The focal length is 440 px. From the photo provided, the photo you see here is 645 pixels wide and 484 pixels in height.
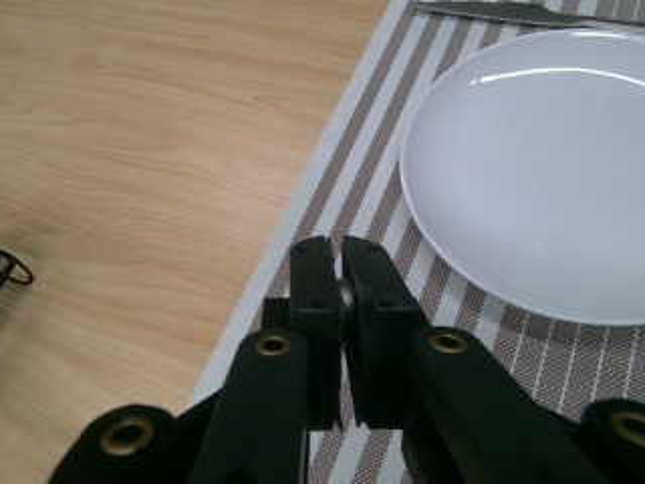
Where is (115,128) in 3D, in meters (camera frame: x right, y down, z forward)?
(-0.178, -0.098, 0.367)

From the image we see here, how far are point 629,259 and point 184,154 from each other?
30.3 centimetres

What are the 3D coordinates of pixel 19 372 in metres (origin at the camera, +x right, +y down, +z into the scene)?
(-0.209, 0.090, 0.288)

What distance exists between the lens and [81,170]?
35.4 centimetres

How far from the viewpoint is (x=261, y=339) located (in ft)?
0.233

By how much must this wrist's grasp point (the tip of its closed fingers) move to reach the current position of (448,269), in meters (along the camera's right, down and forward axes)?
(0.073, 0.010, 0.155)

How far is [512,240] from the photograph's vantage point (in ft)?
0.868

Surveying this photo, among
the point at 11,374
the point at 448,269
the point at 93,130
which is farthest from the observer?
the point at 93,130

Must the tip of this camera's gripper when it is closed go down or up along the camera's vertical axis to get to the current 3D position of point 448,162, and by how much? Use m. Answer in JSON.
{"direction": "up", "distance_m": 0.058}

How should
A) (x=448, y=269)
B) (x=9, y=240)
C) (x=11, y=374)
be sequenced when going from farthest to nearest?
(x=9, y=240), (x=11, y=374), (x=448, y=269)

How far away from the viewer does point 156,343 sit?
28.0cm

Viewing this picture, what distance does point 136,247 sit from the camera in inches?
12.33

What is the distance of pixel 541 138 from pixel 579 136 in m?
0.022

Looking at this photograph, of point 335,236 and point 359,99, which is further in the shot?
point 359,99

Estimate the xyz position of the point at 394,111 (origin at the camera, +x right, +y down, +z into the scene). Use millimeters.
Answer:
(52, -95, 321)

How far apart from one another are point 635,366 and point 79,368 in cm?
32.5

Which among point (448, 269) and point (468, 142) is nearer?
point (448, 269)

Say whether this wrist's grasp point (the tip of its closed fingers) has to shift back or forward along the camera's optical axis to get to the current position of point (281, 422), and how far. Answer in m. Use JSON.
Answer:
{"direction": "back", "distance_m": 0.059}

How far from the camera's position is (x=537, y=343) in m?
0.242

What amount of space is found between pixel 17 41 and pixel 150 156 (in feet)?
0.839

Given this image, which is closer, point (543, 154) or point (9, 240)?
point (543, 154)

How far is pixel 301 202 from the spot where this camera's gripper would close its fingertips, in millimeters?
195

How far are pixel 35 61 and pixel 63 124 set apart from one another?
0.349 feet

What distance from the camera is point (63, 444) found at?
0.862ft

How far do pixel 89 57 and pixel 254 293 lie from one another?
1.015ft

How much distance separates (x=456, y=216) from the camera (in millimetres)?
273

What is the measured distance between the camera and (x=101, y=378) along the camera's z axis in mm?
276
